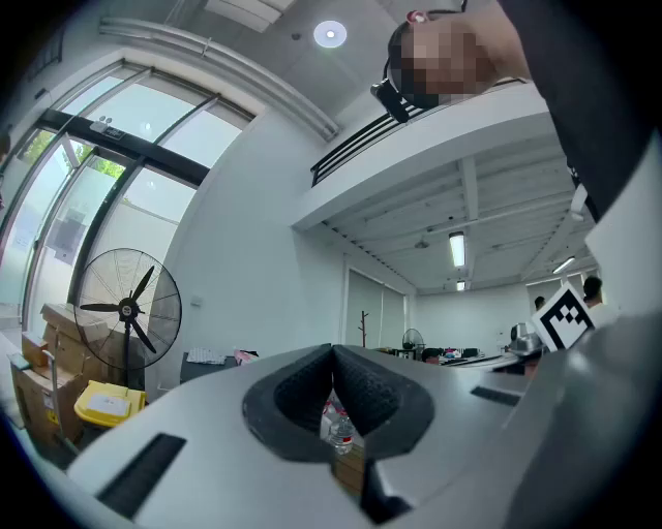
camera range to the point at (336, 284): 2.77 m.
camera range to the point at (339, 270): 2.90 m.
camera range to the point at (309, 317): 2.22 m.
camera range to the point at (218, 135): 1.87 m.
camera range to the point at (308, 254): 2.43 m.
